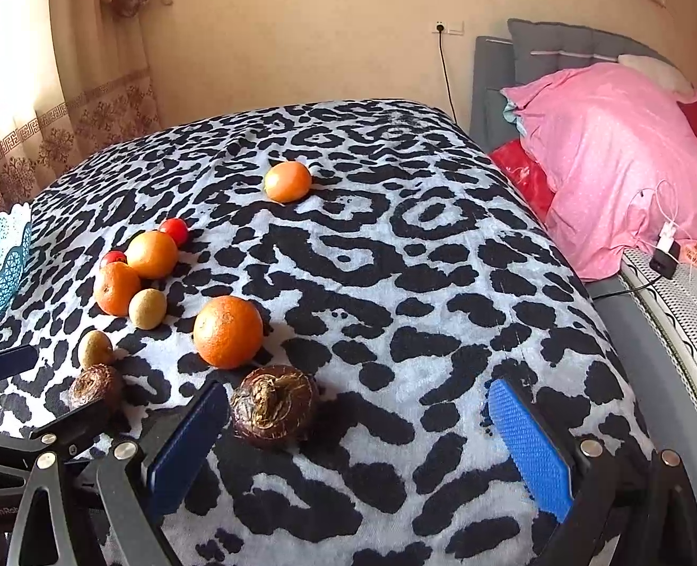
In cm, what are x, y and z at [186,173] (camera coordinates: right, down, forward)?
(-19.4, -13.1, 34.1)

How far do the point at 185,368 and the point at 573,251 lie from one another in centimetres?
107.1

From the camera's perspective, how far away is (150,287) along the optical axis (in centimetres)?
21.8

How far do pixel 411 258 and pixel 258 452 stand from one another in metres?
0.156

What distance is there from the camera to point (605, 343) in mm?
158

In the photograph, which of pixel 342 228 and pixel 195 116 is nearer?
pixel 342 228

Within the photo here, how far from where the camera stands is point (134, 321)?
7.10 inches

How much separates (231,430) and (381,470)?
75 millimetres

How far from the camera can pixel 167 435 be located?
0.072 m

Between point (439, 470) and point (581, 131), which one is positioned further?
point (581, 131)

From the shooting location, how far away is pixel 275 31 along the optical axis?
1.201m

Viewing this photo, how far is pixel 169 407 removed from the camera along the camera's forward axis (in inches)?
6.02

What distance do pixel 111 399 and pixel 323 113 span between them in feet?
1.514

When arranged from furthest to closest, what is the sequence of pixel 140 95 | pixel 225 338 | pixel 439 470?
1. pixel 140 95
2. pixel 225 338
3. pixel 439 470

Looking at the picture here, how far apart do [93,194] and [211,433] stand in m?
0.438

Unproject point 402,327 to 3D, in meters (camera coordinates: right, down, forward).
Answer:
(0.031, 0.025, 0.182)

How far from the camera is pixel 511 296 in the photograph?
7.40 inches

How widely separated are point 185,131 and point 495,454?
589 millimetres

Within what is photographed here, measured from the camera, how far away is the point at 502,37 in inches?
47.95

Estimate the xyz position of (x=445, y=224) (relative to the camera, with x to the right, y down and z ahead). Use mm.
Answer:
(75, -46, 243)

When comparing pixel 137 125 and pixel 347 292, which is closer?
pixel 347 292

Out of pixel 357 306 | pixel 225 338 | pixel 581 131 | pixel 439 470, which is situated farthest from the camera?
pixel 581 131

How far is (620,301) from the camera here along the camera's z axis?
0.701 metres
